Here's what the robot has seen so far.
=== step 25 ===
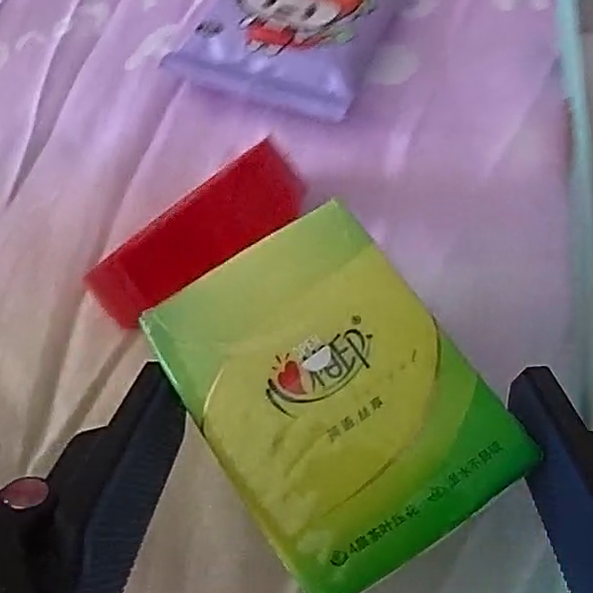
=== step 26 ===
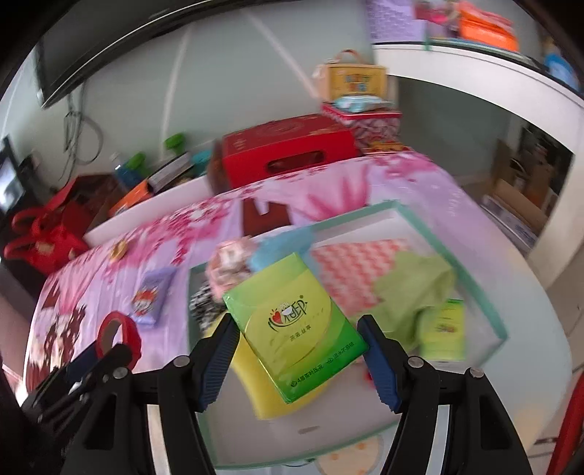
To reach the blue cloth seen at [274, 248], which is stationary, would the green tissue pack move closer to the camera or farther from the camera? farther
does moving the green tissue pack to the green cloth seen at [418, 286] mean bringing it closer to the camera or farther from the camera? farther
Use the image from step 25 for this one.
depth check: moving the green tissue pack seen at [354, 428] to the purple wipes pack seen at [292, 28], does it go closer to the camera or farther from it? farther
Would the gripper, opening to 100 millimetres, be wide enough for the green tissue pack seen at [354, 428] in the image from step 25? yes
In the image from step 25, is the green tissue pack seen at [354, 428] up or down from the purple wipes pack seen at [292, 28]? down
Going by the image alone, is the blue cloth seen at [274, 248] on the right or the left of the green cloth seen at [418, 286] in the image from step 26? left
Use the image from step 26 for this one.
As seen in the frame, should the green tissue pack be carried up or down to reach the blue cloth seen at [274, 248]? up
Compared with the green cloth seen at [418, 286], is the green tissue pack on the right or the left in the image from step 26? left
